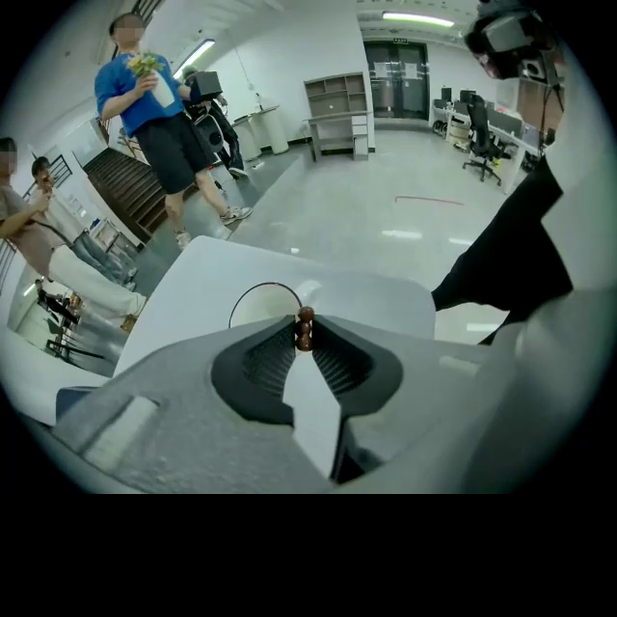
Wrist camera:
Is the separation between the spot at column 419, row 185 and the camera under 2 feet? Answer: Nope
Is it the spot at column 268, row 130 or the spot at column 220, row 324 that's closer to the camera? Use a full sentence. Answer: Out of the spot at column 268, row 130 and the spot at column 220, row 324, closest to the camera is the spot at column 220, row 324.
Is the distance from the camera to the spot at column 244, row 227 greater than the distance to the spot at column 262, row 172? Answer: Nope
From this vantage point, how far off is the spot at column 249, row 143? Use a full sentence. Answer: The spot at column 249, row 143 appears at a camera distance of 7.8 feet.
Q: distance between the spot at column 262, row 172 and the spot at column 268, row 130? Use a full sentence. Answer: The estimated distance from the spot at column 268, row 130 to the spot at column 262, row 172 is 3.1 feet.
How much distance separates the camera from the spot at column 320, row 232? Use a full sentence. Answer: Looking through the camera, the spot at column 320, row 232 is about 3.7 feet away.
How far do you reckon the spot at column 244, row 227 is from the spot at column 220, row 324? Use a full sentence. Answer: Taking depth into account, the spot at column 244, row 227 and the spot at column 220, row 324 are 3.5 feet apart.
